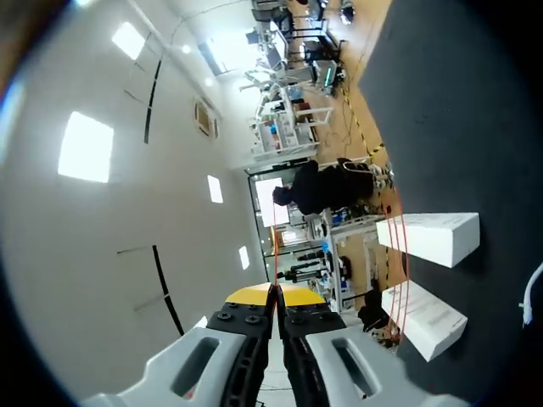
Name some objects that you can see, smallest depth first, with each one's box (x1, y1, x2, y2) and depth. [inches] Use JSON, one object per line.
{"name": "white metal workbench", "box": [322, 209, 384, 312], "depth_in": 76.8}
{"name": "white metal workbench", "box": [252, 87, 333, 166], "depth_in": 174.0}

